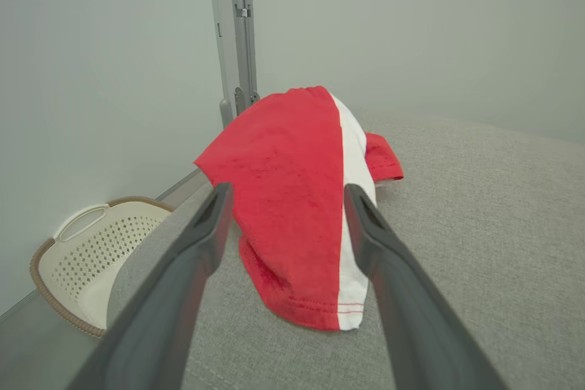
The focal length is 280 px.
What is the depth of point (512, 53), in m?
0.589
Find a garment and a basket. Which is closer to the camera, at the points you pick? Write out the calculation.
Garment: at (293, 197), depth: about 22.7 cm
Basket: at (95, 249), depth: about 60.0 cm
Depths: 22.7 < 60.0
Closer: garment
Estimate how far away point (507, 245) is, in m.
0.224
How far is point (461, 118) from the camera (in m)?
0.699
